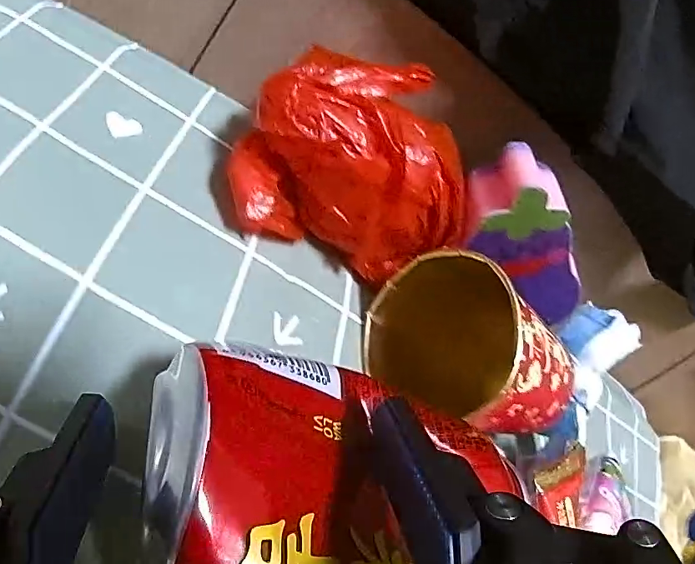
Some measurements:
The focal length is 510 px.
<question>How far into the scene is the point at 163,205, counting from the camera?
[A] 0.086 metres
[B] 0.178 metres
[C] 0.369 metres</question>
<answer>B</answer>
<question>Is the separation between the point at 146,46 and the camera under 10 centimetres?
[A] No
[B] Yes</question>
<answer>A</answer>
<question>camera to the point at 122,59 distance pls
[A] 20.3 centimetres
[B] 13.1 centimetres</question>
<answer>A</answer>
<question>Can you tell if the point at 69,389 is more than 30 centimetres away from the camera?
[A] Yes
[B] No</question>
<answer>B</answer>
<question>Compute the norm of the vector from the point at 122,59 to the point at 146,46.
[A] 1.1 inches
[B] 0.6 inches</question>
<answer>A</answer>
